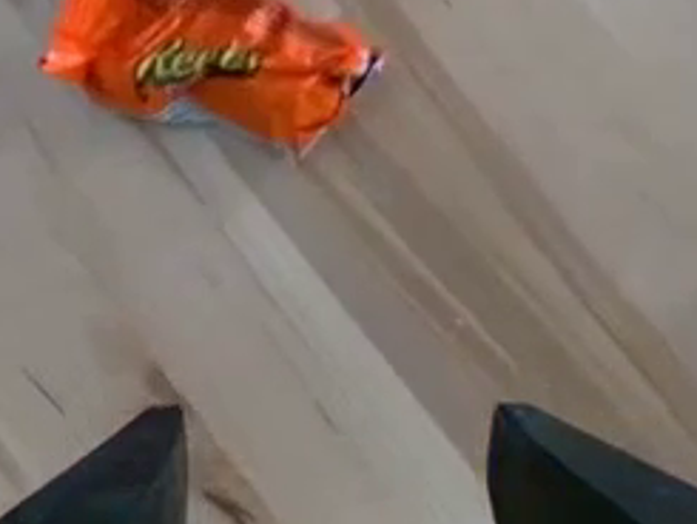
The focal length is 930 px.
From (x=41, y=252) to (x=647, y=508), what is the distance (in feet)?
0.59

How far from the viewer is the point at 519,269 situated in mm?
222

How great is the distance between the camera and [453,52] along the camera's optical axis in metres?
0.22

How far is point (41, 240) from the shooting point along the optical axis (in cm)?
22.4

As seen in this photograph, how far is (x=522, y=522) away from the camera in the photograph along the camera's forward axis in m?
0.10

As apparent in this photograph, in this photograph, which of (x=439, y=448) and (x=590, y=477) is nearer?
(x=590, y=477)

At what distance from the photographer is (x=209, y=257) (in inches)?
8.80

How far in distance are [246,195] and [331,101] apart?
34mm

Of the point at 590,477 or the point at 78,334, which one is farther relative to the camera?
the point at 78,334

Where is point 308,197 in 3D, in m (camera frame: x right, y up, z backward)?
(-0.010, 0.015, -0.223)

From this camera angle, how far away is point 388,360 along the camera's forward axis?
0.22m

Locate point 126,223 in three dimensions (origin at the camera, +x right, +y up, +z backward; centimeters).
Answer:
(-5.5, 0.9, -22.4)

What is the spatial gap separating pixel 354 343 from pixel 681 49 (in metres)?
0.10

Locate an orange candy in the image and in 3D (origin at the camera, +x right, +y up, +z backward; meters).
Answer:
(206, 58), at (-0.032, 0.045, -0.204)

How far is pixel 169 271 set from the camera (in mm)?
223

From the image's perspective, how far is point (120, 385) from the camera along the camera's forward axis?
223 millimetres
